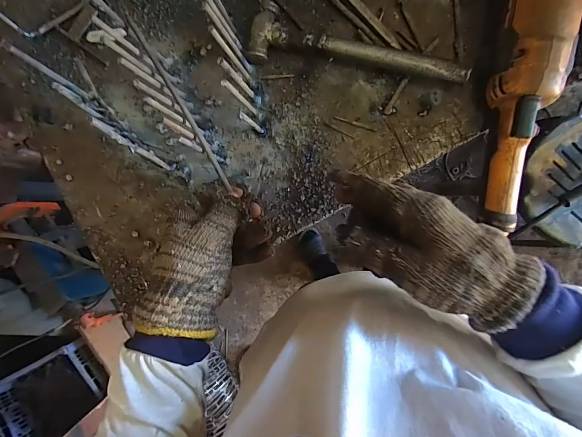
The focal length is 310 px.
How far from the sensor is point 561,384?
9.21 inches

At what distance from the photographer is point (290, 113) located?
36.8cm

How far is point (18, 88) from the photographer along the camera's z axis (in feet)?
1.37

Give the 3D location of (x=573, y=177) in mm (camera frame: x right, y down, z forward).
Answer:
(679, -99, 736)

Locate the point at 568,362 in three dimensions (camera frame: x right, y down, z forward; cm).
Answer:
(19.0, 9.9, 21.1)

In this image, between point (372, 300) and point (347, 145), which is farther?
point (347, 145)

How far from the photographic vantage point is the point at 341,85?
14.16 inches

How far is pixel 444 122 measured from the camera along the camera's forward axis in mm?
343

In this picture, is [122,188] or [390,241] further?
[122,188]

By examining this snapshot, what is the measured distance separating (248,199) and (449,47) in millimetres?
278

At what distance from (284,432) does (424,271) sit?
14.5 centimetres

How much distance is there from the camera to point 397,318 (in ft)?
0.90

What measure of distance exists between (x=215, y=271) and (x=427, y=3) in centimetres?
36.7

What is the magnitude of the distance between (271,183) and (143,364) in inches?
8.71

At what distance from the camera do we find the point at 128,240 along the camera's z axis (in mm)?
390

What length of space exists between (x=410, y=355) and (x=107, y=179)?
0.39 m

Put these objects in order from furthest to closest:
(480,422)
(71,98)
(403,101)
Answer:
(403,101)
(71,98)
(480,422)

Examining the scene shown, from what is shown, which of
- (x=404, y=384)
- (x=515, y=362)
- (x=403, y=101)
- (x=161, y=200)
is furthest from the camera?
(x=161, y=200)

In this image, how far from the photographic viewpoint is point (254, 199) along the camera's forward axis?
1.155ft

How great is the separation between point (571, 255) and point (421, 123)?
4.074ft

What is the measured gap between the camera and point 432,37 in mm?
341

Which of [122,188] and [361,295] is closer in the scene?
[361,295]

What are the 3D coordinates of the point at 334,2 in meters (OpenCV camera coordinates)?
(0.050, -0.245, 0.349)
